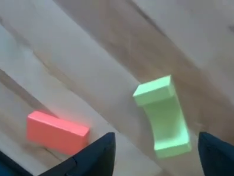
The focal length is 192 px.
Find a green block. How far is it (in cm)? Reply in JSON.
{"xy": [162, 115], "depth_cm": 15.9}
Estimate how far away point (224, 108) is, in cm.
16.7
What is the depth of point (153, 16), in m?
0.148
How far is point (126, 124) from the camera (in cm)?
18.7
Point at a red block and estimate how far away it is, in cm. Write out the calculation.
Location: (57, 131)
Edge pixels: (52, 149), (61, 117)
Apparent span = sqrt((61 - 52)^2 + (149 - 117)^2) = 33 px
Real span ≈ 3.6 cm
Distance = focal length * real span / apparent span = 192 * 3.6 / 33 = 20.9 cm
